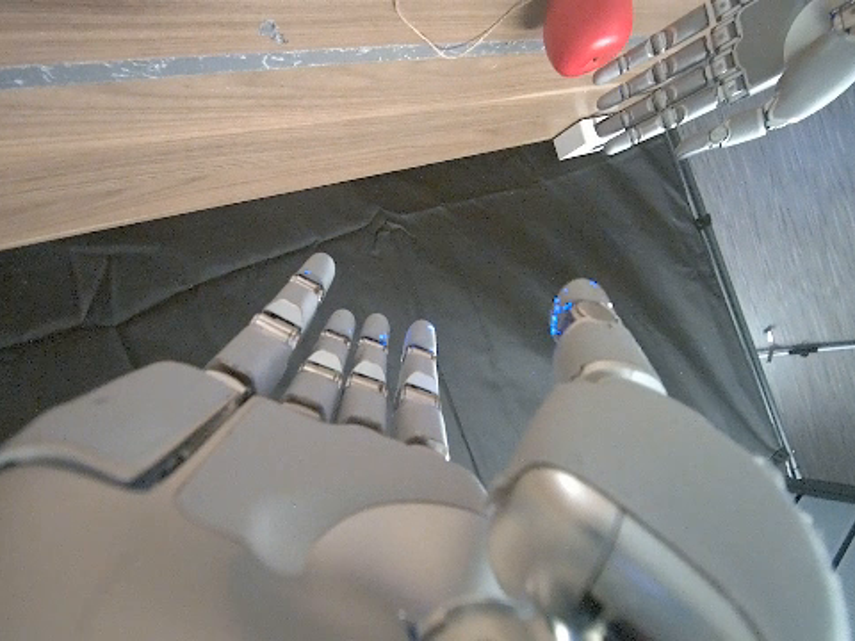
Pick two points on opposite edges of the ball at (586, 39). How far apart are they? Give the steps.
True size: about 7.1 cm
Edges: (544, 39), (627, 39)
Apparent size = 627 - 544 = 83 px
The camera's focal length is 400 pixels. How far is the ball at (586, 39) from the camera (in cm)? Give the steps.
Distance from the camera = focal length * true size / apparent size = 400 * 7.1 / 83 = 34.2 cm
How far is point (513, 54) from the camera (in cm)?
45.5
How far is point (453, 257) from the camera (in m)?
0.672
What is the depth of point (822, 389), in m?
1.743
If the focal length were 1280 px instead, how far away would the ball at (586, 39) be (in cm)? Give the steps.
Distance from the camera = focal length * true size / apparent size = 1280 * 7.1 / 83 = 109.5 cm
